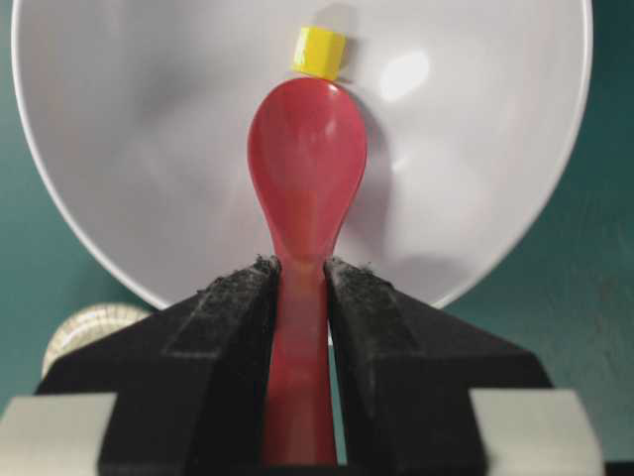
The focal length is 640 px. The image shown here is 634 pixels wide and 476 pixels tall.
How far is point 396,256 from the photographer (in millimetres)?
201

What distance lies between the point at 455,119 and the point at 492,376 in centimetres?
13.6

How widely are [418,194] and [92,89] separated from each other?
0.10 meters

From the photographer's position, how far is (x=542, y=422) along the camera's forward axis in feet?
0.25

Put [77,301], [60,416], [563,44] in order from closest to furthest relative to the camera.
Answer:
1. [60,416]
2. [563,44]
3. [77,301]

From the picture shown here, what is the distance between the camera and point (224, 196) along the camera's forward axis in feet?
0.70

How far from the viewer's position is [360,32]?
0.702 ft

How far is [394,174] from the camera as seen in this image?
0.706 ft

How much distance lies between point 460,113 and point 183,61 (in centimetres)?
9.1

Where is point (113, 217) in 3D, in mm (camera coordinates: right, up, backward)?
(-59, 9, -189)

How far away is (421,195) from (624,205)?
0.08 meters

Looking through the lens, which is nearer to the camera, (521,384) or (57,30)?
(521,384)

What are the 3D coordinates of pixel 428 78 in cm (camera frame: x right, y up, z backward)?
(3.8, 5.5, -21.1)

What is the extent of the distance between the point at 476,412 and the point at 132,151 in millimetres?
154

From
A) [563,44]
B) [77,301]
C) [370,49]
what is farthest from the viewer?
[77,301]

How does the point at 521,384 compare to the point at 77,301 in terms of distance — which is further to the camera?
the point at 77,301

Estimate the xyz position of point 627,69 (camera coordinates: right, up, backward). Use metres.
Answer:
(0.107, 0.060, -0.219)

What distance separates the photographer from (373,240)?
8.16 inches

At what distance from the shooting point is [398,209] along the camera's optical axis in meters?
0.21

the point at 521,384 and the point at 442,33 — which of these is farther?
the point at 442,33

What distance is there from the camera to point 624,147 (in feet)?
0.74

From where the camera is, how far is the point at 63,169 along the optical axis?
0.18 m
